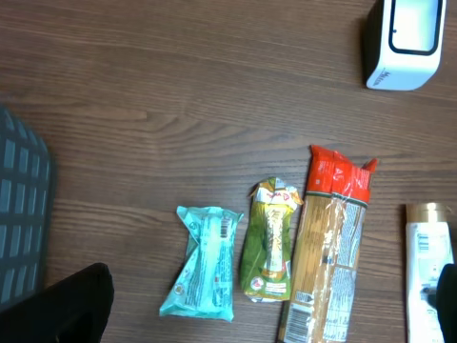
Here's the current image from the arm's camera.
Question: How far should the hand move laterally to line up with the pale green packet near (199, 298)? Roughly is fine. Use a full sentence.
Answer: To line the gripper up with the pale green packet near (199, 298), it needs to move 8 cm left.

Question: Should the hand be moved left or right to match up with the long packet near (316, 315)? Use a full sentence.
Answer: The long packet near (316, 315) is positioned to the gripper's right.

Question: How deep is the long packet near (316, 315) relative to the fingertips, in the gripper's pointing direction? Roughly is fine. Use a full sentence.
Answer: Ignoring sideways offset, the long packet near (316, 315) is ahead of the fingertips along the approach axis by 17 cm.

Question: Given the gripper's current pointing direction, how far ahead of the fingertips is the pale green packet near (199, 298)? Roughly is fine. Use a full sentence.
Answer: The fingertips would draw even with the pale green packet near (199, 298) after a forward move of 17 cm.

